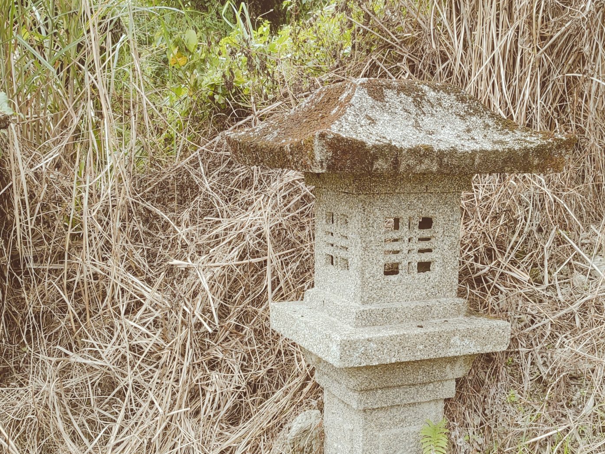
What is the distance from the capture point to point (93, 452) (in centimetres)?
273

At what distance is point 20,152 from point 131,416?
1164 mm

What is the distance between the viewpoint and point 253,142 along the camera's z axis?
2.20m

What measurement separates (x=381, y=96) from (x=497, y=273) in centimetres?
113

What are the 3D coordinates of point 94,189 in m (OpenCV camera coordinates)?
(-0.90, -0.16, 3.18)

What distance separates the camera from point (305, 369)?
9.19 feet

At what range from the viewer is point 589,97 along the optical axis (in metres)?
2.91

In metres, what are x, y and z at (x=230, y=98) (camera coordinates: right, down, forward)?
(-0.38, -0.69, 3.84)

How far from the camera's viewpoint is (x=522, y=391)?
248cm

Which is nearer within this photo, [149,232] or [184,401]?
[184,401]

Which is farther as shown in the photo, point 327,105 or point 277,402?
point 277,402

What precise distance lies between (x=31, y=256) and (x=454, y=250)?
180cm

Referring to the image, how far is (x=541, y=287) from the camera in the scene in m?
2.72

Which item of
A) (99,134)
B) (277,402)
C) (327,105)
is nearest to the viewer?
(327,105)

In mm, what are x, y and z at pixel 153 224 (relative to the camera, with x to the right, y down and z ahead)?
(-692, -7, 3377)

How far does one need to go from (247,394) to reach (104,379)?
59 cm

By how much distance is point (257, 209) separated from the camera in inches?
127

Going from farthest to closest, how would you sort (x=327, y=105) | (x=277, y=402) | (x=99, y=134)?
1. (x=99, y=134)
2. (x=277, y=402)
3. (x=327, y=105)

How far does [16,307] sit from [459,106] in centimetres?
203

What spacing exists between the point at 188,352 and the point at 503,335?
1.32 meters

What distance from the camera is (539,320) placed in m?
2.61

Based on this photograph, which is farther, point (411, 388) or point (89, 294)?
point (89, 294)

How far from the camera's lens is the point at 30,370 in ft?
9.56
